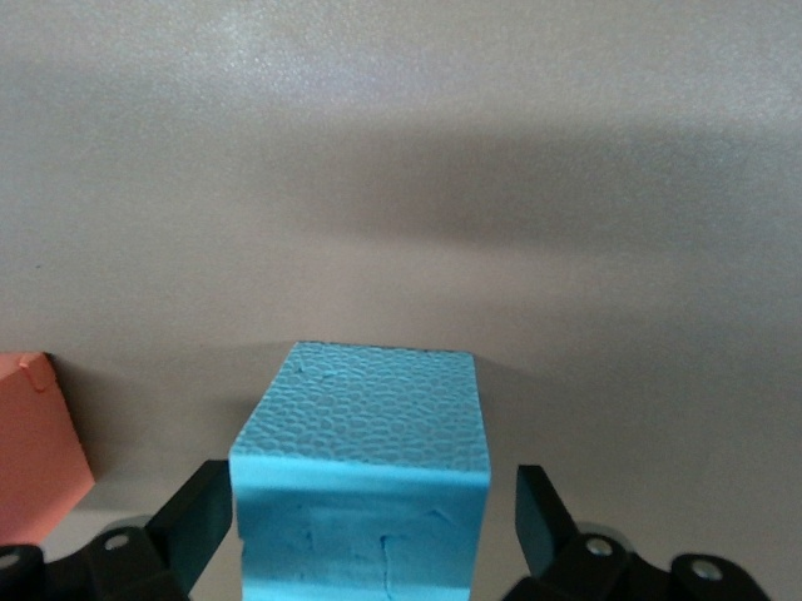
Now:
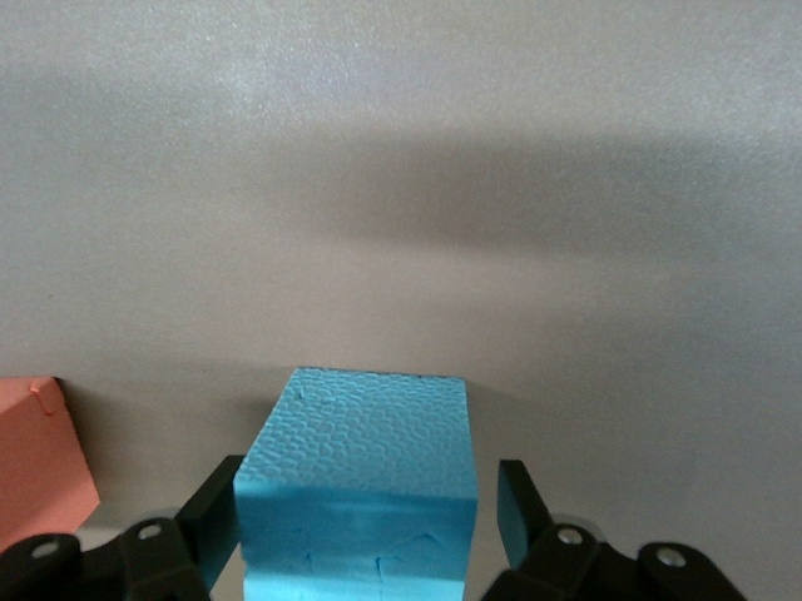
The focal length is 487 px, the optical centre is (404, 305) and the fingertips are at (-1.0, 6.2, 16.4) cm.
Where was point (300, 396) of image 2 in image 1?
[300, 369]
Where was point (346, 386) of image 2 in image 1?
[348, 360]
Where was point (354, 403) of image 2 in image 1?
[356, 377]
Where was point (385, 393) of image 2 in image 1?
[389, 367]
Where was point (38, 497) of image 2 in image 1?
[26, 478]
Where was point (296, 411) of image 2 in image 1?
[296, 384]
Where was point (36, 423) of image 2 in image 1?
[25, 401]
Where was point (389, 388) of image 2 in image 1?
[393, 362]
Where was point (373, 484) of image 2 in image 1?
[377, 459]
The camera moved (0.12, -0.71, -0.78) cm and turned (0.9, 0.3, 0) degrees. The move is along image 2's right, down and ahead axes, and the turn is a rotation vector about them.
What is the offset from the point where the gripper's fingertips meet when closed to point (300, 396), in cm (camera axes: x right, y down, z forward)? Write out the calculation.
Match in image 1: (300, 369)
Lens distortion: small
Without the rotation = (300, 369) rotated by (-0.9, -0.3, 0) degrees = (297, 377)
Disparity in y = 377 − 396 = -19 px
Pixels from centre = 377 − 305 = 72 px
Depth = (focal length × move down − pixels from centre × move ahead) / disparity = (487 × (-0.71) − 72 × (-0.78)) / (-19) = (-345.77 − (-56.16)) / (-19) = -289.61 / (-19) = 15.2 cm
Right of the camera = (x − centre x) × depth / focal length = (300 − 404) × 15.2 / 487 = -3.2 cm
Down from the camera = (y − centre y) × depth / focal length = (396 − 305) × 15.2 / 487 = 2.8 cm
From the fingertips = (right, down, depth) − fingertips = (-3.2, 2.8, 15.2) − (-1.0, 6.2, 16.4) = (-2.2, -3.4, -1.2) cm
Between the fingers? no
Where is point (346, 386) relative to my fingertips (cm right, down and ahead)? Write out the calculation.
Match in image 1: (348, 360)
Lens distortion: small
Without the rotation = (348, 360) rotated by (-0.9, -0.3, 0) degrees = (345, 368)
Disparity in y = 368 − 386 = -18 px
Pixels from centre = 368 − 305 = 63 px
Depth = (focal length × move down − pixels from centre × move ahead) / disparity = (487 × (-0.71) − 63 × (-0.78)) / (-18) = (-345.77 − (-49.14)) / (-18) = -296.63 / (-18) = 16.5 cm
Right of the camera = (x − centre x) × depth / focal length = (346 − 404) × 16.5 / 487 = -2.0 cm
Down from the camera = (y − centre y) × depth / focal length = (386 − 305) × 16.5 / 487 = 2.7 cm
From the fingertips = (right, down, depth) − fingertips = (-2.0, 2.7, 16.5) − (-1.0, 6.2, 16.4) = (-1.0, -3.5, 0.1) cm
Between the fingers? no
